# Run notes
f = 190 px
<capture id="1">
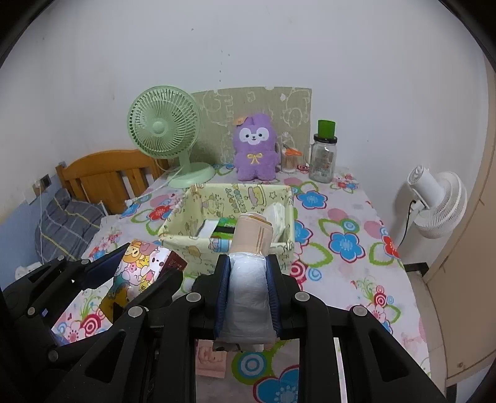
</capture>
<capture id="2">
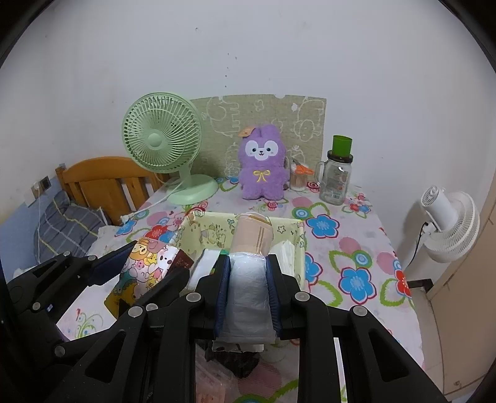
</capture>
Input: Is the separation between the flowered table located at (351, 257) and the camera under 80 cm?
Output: yes
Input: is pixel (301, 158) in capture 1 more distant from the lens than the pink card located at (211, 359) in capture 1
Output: yes
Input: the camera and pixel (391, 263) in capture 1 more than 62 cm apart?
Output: no
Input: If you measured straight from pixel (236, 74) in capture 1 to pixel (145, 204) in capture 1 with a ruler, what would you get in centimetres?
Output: approx 50.6 cm
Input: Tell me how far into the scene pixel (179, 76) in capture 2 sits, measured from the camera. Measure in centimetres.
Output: Looks like 47.7 cm.
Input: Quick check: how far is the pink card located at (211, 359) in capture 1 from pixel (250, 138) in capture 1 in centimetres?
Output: 55.0 cm
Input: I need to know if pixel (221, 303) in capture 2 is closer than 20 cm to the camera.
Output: yes
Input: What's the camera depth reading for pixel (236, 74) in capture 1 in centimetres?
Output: 50.5 cm or so.
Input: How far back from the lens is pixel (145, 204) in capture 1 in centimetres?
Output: I'd say 51.8 cm.
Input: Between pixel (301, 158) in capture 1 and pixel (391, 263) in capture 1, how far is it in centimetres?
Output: Around 43.0 cm, point to point.
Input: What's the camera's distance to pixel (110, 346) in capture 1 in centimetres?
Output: I'd say 4.3 cm.
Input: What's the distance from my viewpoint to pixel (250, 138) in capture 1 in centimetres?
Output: Its depth is about 54.5 cm.
